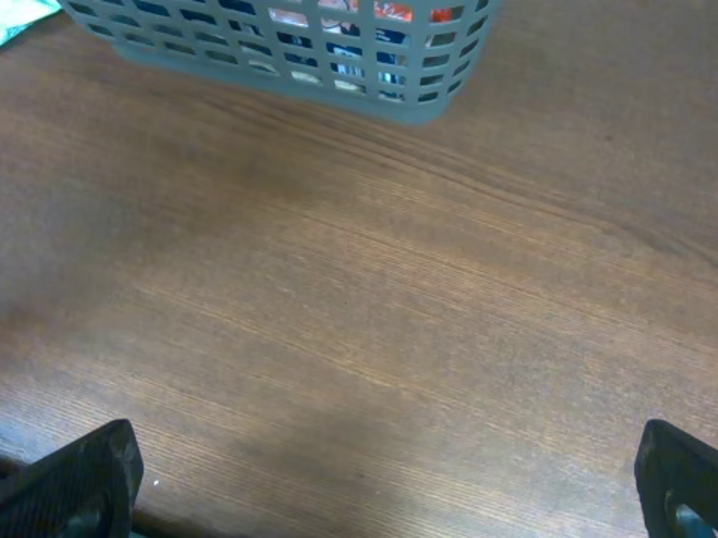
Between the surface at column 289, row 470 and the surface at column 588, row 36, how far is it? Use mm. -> 473 mm
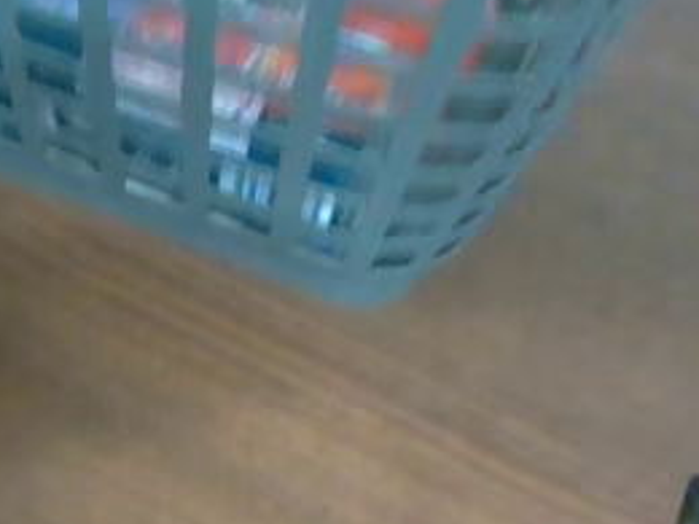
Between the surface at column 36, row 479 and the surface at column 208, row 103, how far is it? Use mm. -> 154 mm
